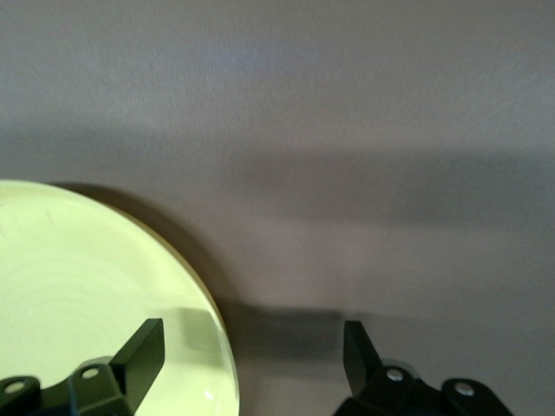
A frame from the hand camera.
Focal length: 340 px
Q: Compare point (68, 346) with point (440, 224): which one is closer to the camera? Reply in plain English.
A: Point (440, 224), it seems.
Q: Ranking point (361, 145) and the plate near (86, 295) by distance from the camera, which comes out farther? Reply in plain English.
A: The plate near (86, 295), it's more distant.
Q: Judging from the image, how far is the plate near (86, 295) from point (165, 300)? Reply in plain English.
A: Just about 40 mm.
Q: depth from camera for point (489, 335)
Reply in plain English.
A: Close to 149 mm.
